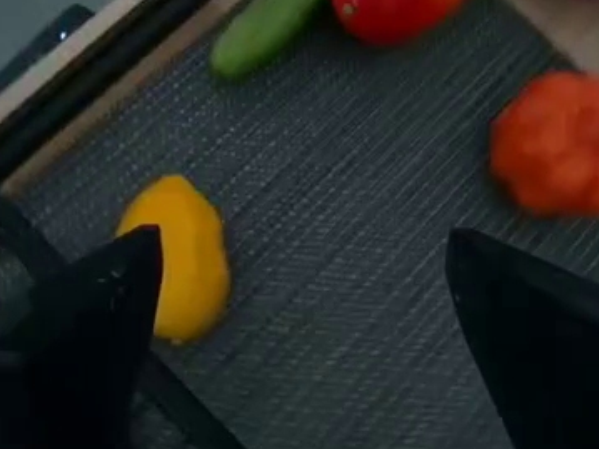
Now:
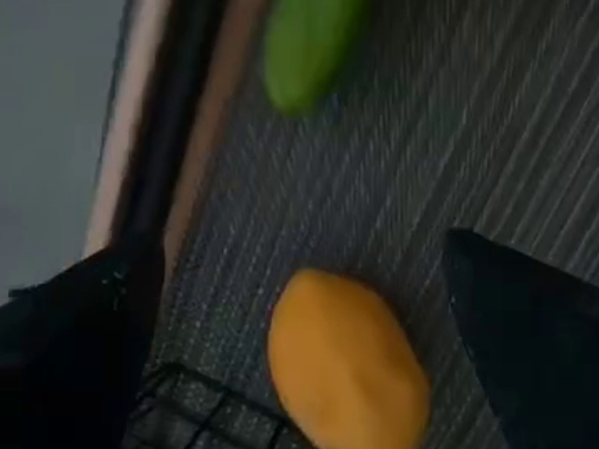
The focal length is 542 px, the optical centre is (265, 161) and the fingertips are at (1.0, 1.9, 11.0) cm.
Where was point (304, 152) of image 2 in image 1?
[204, 116]
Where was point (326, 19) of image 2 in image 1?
[271, 29]
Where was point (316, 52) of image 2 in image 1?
[255, 46]
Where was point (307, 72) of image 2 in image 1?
[245, 54]
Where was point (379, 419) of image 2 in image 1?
[198, 286]
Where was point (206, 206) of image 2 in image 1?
[113, 120]
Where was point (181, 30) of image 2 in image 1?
out of view
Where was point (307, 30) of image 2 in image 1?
[255, 32]
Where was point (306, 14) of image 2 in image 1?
[258, 23]
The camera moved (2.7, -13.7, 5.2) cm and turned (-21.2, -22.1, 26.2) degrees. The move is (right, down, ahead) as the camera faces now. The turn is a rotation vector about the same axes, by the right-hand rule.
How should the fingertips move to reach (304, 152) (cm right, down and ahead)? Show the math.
In image 1: (204, 116)
Lens distortion: small
Corrected for the turn = (204, 116) rotated by (21.2, 22.1, -26.2) degrees = (350, -116)
Disparity in y = -116 - 152 = -268 px
Pixels from centre = -116 - 161 = -277 px
Depth = (focal length · move down - pixels from centre · move ahead) / disparity = (542 · (-13.7) - (-277) · 5.2) / (-268) = (-7425.4 - (-1440.4)) / (-268) = -5985 / (-268) = 22.3 cm
Right of the camera = (x - centre x) · depth / focal length = (304 - 265) · 22.3 / 542 = 1.6 cm
Down from the camera = (y - centre y) · depth / focal length = (152 - 161) · 22.3 / 542 = -0.4 cm
Offset = (right, down, depth) - fingertips = (1.6, -0.4, 22.3) - (1.0, 1.9, 11.0) = (0.6, -2.3, 11.3) cm
Is that point where the fingertips would close? no
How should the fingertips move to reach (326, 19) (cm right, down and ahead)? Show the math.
In image 1: (271, 29)
Lens distortion: small
Corrected for the turn = (271, 29) rotated by (21.2, 22.1, -26.2) degrees = (376, -269)
Disparity in y = -269 - 19 = -288 px
Pixels from centre = -269 - 161 = -430 px
Depth = (focal length · move down - pixels from centre · move ahead) / disparity = (542 · (-13.7) - (-430) · 5.2) / (-288) = (-7425.4 - (-2236)) / (-288) = -5189.4 / (-288) = 18.0 cm
Right of the camera = (x - centre x) · depth / focal length = (326 - 265) · 18.0 / 542 = 2.0 cm
Down from the camera = (y - centre y) · depth / focal length = (19 - 161) · 18.0 / 542 = -4.7 cm
Offset = (right, down, depth) - fingertips = (2.0, -4.7, 18.0) - (1.0, 1.9, 11.0) = (1.0, -6.6, 7.0) cm
Is that point where the fingertips would close? no
